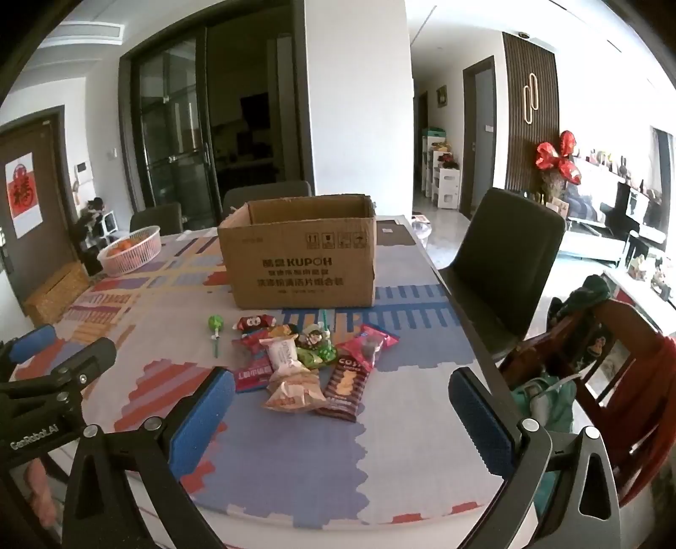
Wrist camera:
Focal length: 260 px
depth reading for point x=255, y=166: 1.66 m.
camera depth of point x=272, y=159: 1.63 m.
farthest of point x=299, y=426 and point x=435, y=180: Point x=435, y=180.
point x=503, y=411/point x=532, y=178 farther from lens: Point x=532, y=178.
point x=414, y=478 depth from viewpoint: 0.19 m.
